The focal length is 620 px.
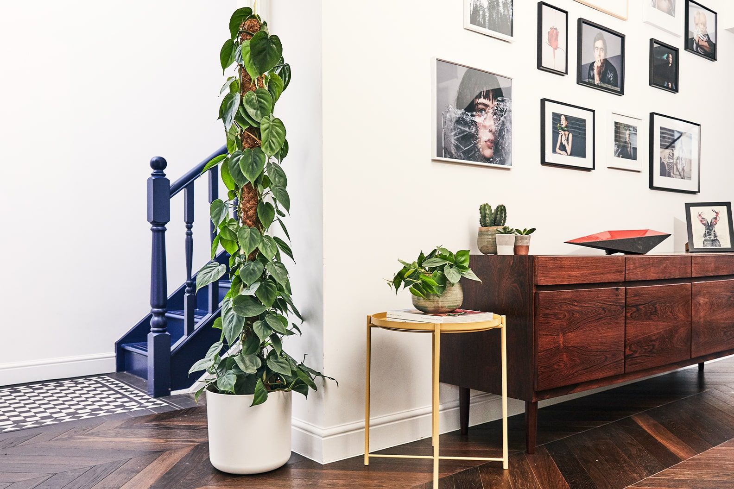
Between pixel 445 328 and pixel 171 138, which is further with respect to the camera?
pixel 171 138

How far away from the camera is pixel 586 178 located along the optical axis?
10.6ft

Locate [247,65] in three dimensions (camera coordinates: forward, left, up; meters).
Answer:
(2.06, 0.40, 0.60)

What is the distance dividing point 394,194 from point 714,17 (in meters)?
3.12

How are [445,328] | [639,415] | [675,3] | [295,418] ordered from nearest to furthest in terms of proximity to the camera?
[445,328], [295,418], [639,415], [675,3]

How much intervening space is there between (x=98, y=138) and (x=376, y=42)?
2.33m

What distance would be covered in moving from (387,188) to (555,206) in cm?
107

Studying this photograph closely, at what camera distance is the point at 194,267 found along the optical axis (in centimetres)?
442

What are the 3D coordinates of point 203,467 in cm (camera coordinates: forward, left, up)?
(213, 57, -77)

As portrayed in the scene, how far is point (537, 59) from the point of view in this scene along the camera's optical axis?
295 centimetres

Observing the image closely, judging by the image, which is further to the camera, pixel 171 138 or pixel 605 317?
pixel 171 138

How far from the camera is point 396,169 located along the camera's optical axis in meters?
2.46

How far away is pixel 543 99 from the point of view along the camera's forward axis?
9.75 ft

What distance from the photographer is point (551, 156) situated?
9.89 ft

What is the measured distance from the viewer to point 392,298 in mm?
2457

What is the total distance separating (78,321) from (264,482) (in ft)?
7.69

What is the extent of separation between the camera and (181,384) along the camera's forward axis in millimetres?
3318

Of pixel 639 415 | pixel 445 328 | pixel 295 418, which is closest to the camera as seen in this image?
pixel 445 328

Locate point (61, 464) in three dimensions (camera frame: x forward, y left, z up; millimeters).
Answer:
(2154, 1067, -771)

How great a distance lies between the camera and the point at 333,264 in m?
2.27

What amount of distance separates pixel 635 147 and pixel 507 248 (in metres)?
1.50

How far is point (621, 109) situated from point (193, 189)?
2.44 meters

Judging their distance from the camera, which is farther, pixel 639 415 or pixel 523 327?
pixel 639 415
